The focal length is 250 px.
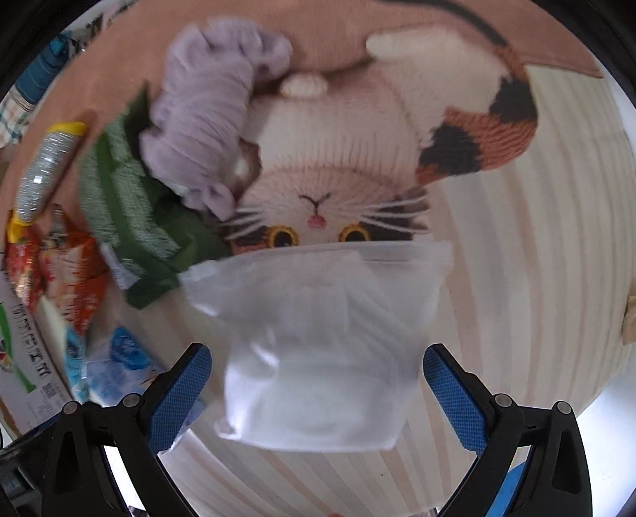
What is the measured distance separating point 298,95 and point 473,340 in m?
0.203

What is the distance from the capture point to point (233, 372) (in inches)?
5.02

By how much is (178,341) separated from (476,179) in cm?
24.1

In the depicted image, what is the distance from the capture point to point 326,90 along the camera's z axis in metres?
0.130

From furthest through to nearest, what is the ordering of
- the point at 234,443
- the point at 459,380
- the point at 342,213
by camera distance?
the point at 234,443 → the point at 342,213 → the point at 459,380

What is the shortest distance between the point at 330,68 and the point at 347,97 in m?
0.024

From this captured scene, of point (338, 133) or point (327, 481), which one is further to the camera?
point (327, 481)

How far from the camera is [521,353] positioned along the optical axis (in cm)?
15.5

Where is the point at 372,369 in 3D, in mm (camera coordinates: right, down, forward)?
(29, 58, 123)

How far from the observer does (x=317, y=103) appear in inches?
5.16

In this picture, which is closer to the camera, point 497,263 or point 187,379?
point 187,379

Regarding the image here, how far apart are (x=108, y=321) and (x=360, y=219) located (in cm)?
22.9

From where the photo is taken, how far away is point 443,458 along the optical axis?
177mm

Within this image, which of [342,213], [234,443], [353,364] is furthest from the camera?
[234,443]

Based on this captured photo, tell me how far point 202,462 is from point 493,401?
0.975 ft

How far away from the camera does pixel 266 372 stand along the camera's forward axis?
12.5cm

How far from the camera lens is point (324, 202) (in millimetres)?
144

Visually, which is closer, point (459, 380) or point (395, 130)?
point (459, 380)

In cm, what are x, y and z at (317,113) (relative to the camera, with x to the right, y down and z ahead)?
(0.0, -8.5, 13.3)

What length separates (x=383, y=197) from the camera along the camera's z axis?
142mm

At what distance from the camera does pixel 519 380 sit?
160 mm

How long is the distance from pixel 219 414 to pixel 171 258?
0.146 metres

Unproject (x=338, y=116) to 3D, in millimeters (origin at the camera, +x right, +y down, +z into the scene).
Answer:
(12, -85, 134)
